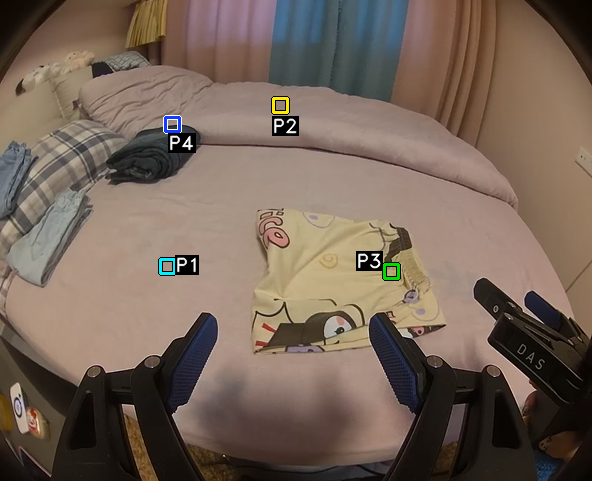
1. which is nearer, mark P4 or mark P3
mark P3
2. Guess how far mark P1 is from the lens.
11.3 in
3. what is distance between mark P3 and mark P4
28.9 in
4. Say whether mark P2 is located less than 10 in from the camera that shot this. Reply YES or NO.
NO
